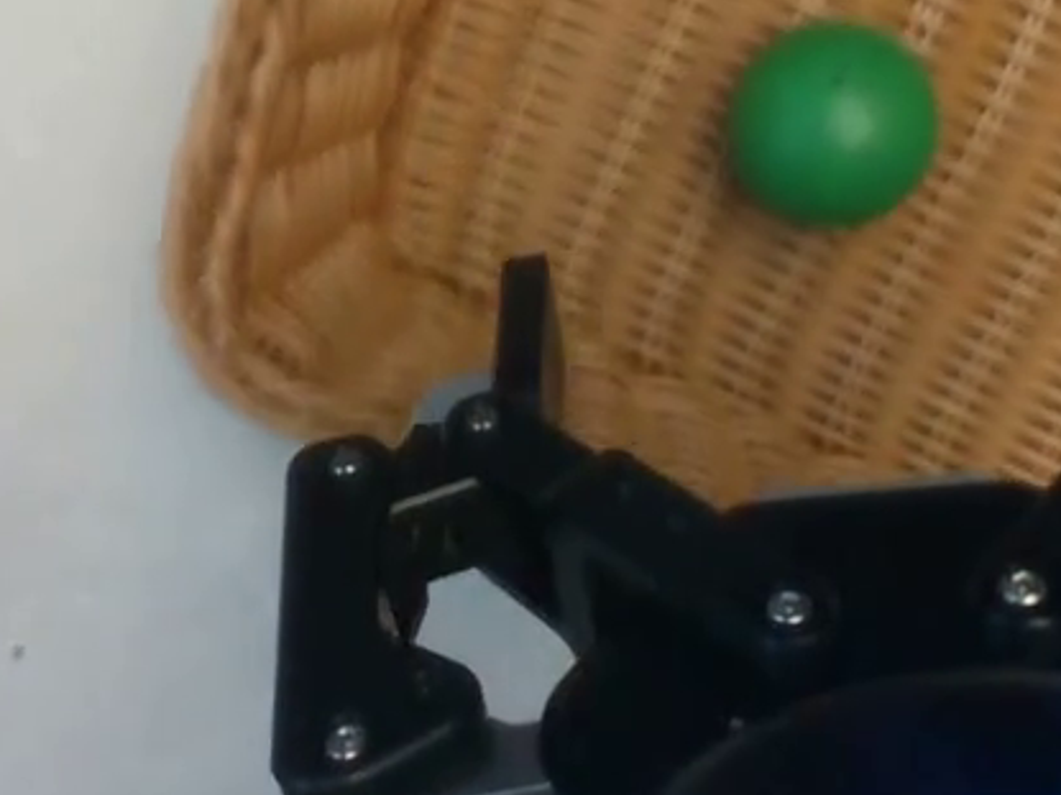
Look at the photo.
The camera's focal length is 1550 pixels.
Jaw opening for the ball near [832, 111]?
Close to 0.044 meters.

